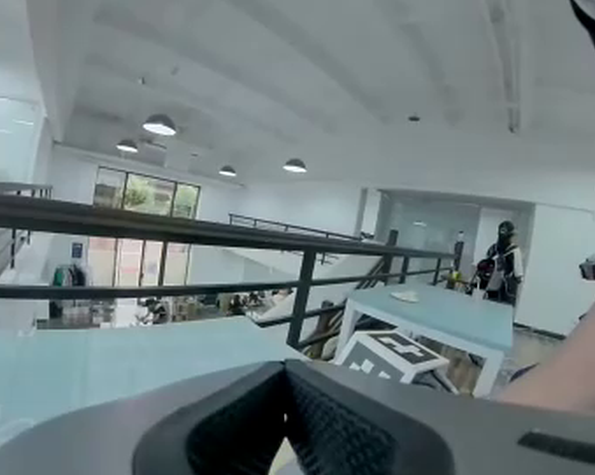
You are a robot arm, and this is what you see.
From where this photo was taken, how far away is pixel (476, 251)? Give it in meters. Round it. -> 4.86m.
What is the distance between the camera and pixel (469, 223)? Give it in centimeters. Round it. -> 490cm.
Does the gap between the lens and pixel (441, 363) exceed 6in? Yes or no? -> Yes.
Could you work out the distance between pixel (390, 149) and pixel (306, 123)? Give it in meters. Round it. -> 1.85m.
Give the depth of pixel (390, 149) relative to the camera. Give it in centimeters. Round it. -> 516cm.
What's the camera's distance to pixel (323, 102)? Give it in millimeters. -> 4617mm.
